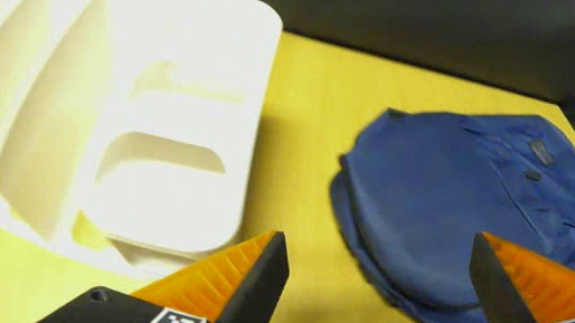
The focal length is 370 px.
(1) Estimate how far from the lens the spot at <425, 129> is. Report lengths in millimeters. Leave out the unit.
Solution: 408
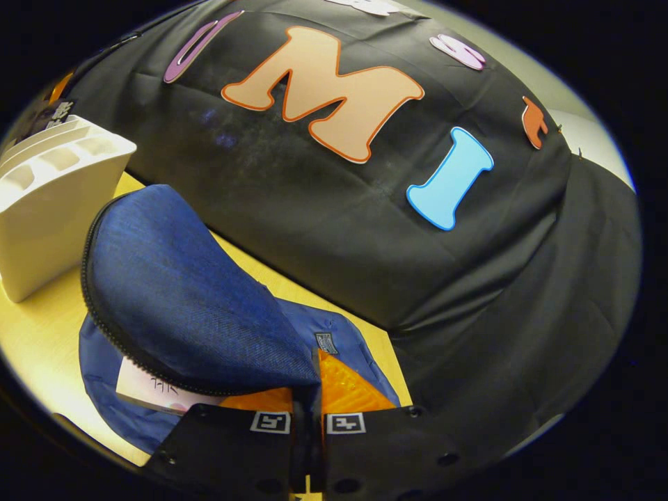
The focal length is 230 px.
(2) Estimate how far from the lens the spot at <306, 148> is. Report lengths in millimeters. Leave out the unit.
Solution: 411
